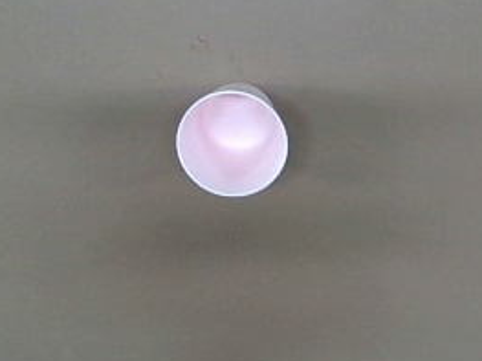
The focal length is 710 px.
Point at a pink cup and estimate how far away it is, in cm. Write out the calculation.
Pixel: (231, 134)
Endpoints: (204, 96), (259, 189)
Span in the image = sqrt((259 - 204)**2 + (189 - 96)**2) = 108 px
Physical span ~ 8.4 cm
Distance from the camera = focal length * physical span / span in the image = 710 * 8.4 / 108 = 55.2 cm
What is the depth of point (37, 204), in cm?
58.4
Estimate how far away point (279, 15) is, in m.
0.545
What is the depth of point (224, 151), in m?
0.553
